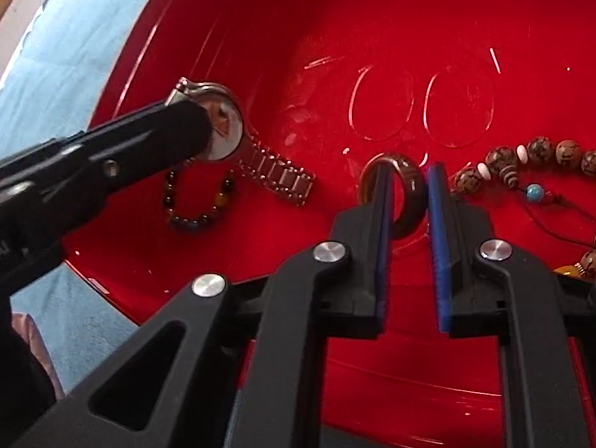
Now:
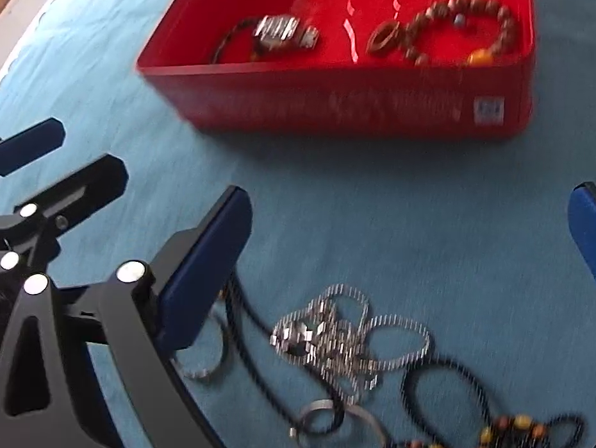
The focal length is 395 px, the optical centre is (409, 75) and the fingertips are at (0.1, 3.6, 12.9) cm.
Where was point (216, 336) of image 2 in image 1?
out of view
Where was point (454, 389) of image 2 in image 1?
out of view
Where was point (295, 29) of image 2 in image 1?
[266, 171]
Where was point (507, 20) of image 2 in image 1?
out of view
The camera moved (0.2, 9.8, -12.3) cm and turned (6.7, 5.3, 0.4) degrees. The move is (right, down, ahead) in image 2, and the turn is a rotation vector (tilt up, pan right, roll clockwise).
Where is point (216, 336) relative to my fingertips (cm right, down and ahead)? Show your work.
Match in image 1: out of view, so can't triangulate
Estimated depth ≈ 16.9 cm
Right of the camera ≈ -11.0 cm
Down from the camera ≈ 14.8 cm
From the fingertips = (right, down, depth) − fingertips = (-11.0, 14.8, 16.9) − (0.1, 3.6, 12.9) = (-11.1, 11.2, 4.0) cm
Is that point where the fingertips would close? no
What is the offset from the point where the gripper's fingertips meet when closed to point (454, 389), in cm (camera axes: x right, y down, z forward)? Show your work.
Match in image 1: out of view, so can't triangulate
Estimated depth ≈ 14.0 cm
Right of the camera ≈ 2.1 cm
Down from the camera ≈ 14.6 cm
From the fingertips = (right, down, depth) − fingertips = (2.1, 14.6, 14.0) − (0.1, 3.6, 12.9) = (2.0, 11.0, 1.1) cm
Is that point where the fingertips would close? no
